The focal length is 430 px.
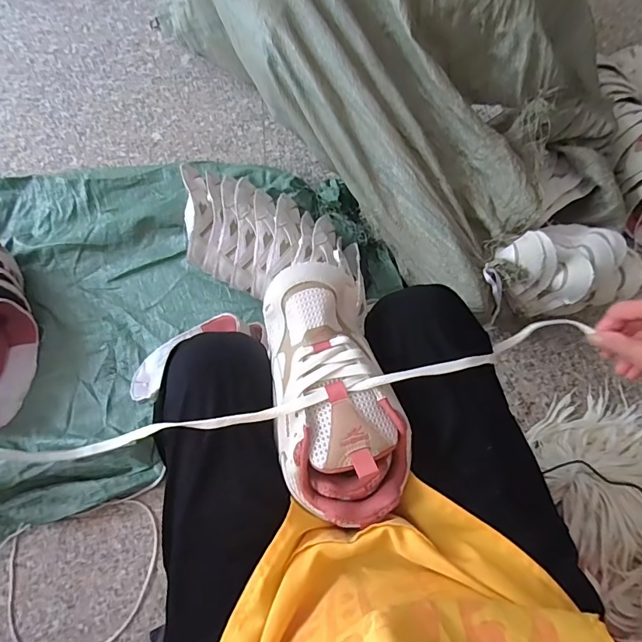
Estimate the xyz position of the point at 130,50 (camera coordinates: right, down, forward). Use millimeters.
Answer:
(-416, -591, 944)

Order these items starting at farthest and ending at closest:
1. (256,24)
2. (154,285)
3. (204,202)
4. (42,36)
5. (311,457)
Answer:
(42,36) → (154,285) → (204,202) → (256,24) → (311,457)

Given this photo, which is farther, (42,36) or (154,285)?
(42,36)

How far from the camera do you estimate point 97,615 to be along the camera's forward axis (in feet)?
2.182

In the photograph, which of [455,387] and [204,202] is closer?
[455,387]

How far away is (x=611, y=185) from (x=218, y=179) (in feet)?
2.297

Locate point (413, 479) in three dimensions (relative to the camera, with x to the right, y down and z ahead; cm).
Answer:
(7.9, 13.7, 37.1)

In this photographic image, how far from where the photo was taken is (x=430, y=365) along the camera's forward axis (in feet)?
1.226

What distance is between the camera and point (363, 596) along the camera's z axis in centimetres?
31.4

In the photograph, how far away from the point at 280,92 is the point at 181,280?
0.378 m

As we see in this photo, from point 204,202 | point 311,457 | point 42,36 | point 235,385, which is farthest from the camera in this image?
point 42,36

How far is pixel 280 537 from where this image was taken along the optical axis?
1.085 ft

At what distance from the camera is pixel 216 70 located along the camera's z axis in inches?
37.39

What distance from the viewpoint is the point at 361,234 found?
0.839 meters

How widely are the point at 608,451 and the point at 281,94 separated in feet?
2.464

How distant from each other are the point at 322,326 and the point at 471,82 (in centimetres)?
60.3

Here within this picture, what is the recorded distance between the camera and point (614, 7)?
0.973 m

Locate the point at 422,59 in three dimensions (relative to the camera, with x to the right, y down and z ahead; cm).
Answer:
(15.1, -39.0, 64.3)

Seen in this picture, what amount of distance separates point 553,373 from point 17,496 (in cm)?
94.1

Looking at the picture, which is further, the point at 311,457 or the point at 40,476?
the point at 40,476

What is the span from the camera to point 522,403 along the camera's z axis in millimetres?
796

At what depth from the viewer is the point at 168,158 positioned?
0.895 m

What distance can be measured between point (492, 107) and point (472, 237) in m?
0.227
